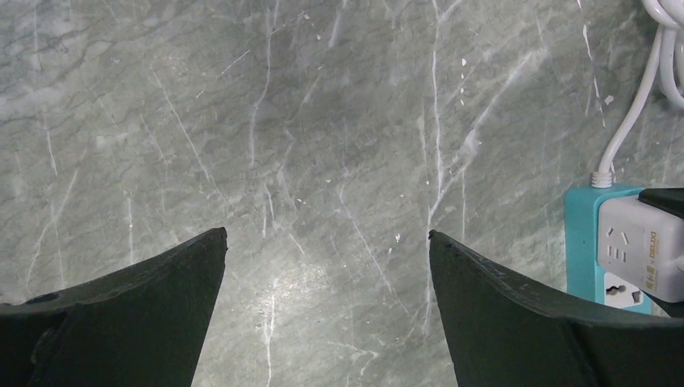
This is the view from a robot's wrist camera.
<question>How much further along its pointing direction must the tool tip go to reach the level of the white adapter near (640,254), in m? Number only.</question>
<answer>0.035</answer>
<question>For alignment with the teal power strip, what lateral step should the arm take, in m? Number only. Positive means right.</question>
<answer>0.195</answer>
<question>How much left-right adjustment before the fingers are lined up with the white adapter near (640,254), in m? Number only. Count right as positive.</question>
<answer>0.203</answer>
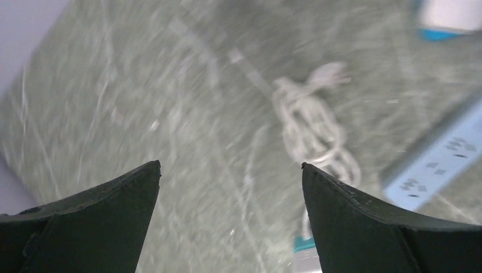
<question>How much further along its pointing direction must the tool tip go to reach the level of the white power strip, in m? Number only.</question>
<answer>0.093</answer>
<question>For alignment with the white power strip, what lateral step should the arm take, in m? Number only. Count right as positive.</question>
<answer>0.253</answer>
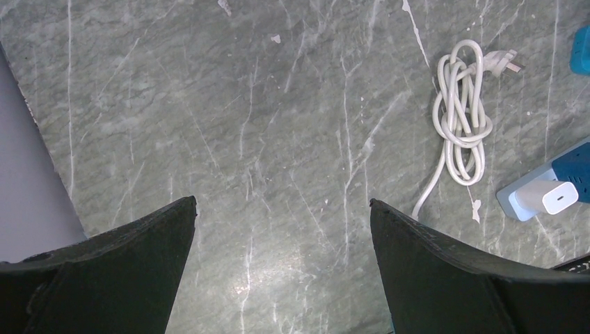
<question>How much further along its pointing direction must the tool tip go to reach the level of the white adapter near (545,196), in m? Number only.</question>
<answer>0.119</answer>
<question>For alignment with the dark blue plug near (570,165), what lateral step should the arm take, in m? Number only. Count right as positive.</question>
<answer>0.347</answer>
